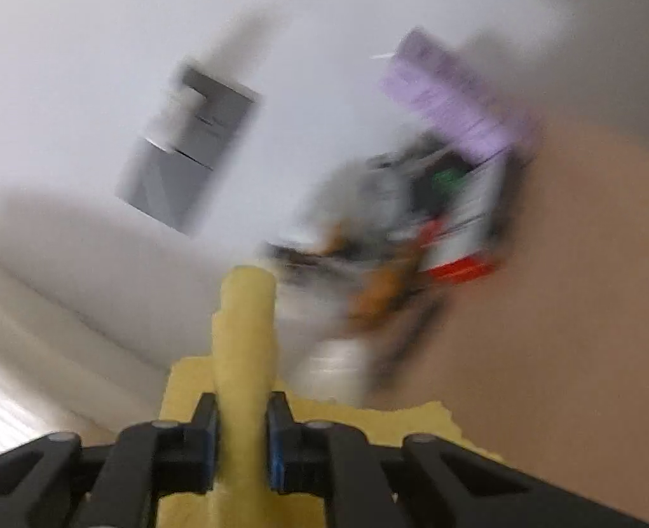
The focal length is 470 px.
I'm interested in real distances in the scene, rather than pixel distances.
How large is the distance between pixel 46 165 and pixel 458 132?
0.439 meters

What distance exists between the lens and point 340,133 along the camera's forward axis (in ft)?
1.495

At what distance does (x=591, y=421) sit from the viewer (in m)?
0.157

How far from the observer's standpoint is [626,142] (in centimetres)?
20.7

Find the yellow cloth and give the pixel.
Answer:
[246,340]

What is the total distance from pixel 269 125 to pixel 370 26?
0.140m

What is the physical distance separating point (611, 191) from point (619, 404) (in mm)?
110

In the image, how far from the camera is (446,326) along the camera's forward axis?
30.8 centimetres

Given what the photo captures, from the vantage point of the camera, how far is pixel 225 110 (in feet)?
1.464

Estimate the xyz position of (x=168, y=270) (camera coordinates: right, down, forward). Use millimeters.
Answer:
(-179, 6, 527)

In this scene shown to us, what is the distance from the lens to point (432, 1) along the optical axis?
0.379 meters

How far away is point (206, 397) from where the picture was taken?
0.112 metres

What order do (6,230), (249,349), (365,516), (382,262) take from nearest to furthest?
(365,516) < (249,349) < (382,262) < (6,230)

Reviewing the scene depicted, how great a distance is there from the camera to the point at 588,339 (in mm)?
184

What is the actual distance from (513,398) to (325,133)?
1.065ft

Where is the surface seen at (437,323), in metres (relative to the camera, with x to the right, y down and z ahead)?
(0.079, 0.040, 0.320)

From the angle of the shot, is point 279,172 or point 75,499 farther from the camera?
point 279,172

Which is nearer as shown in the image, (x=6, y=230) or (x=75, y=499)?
(x=75, y=499)
